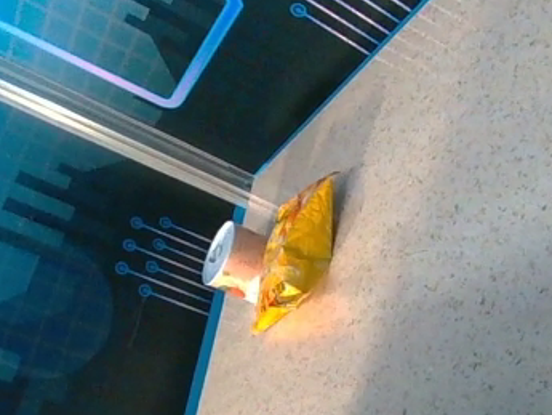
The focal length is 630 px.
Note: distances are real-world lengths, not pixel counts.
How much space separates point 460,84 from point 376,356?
0.221 meters

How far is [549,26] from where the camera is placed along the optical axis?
42.6 centimetres

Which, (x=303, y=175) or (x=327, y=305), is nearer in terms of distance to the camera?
(x=327, y=305)

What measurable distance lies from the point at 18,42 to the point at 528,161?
0.693 meters

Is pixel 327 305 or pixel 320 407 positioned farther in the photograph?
pixel 327 305

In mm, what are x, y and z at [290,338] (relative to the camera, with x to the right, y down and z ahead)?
(13, 123, 581)

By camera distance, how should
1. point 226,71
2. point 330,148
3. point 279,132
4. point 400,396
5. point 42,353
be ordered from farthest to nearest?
point 279,132
point 226,71
point 42,353
point 330,148
point 400,396

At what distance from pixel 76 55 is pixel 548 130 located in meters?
0.640

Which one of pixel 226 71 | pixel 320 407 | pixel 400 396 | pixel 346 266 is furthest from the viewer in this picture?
pixel 226 71

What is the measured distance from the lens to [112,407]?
758 mm

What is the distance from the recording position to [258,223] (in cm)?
81.4

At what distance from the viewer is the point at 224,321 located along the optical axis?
0.773 metres

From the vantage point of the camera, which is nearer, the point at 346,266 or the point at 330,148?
the point at 346,266

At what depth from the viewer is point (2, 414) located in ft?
2.281

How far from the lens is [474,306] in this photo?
0.372 metres

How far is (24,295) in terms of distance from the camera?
76.4 cm

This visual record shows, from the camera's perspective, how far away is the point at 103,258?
2.735 feet

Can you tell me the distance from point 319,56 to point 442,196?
1.159 ft

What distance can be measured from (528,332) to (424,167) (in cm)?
19.3

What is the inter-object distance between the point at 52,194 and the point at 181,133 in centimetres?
20.5

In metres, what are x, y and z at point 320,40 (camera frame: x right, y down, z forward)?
(0.051, -0.190, 0.737)

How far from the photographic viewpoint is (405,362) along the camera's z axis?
1.341 ft

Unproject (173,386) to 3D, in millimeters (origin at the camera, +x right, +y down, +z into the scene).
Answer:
(-135, 237, 808)
